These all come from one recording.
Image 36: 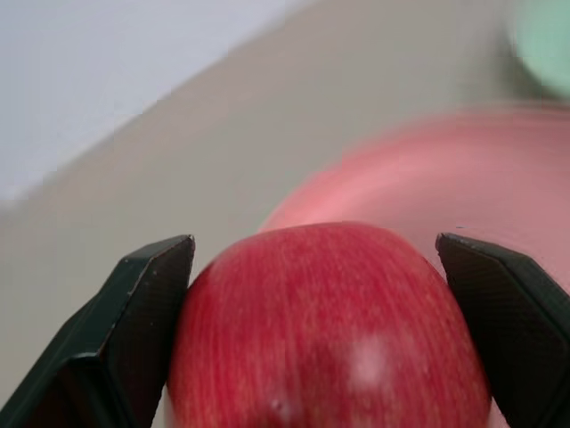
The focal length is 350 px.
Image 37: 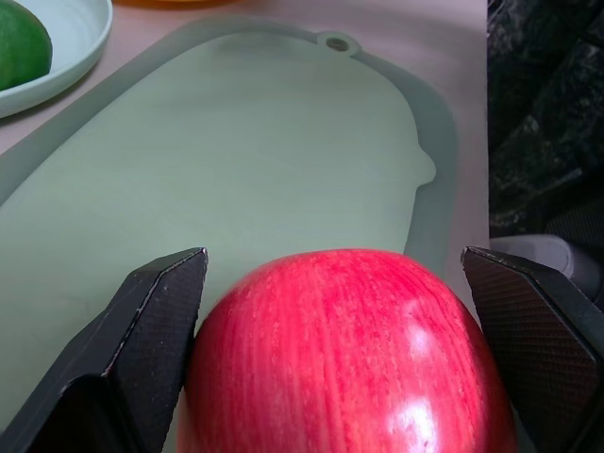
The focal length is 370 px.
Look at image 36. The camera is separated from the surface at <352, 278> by 7.1 cm.
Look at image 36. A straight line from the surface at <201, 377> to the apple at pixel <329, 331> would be 2.6 cm long.
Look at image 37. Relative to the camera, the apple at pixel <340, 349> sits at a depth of 6.6 cm.
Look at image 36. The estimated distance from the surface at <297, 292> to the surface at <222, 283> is 1.8 cm.
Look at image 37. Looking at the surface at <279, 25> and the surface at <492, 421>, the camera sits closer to the surface at <492, 421>.
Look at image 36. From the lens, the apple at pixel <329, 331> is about 6.4 cm away.
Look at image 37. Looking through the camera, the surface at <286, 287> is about 7.6 cm away.
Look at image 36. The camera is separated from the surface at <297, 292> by 6.9 cm.
